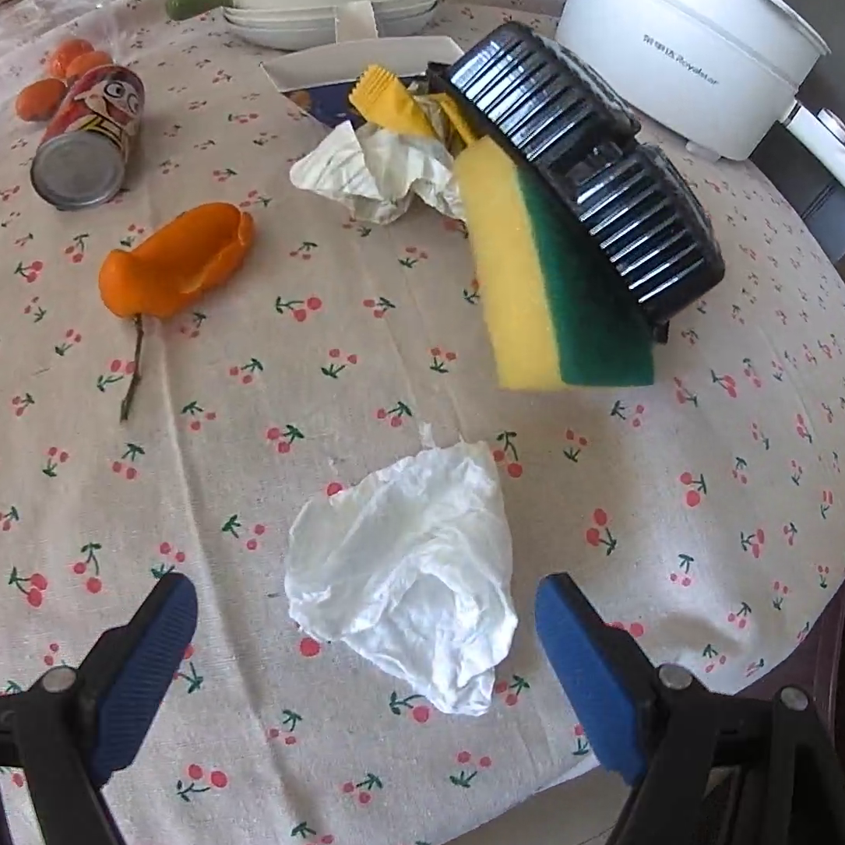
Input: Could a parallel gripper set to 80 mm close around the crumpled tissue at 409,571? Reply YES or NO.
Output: YES
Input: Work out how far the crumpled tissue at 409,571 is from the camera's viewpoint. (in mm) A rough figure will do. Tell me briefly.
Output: 132 mm or so.
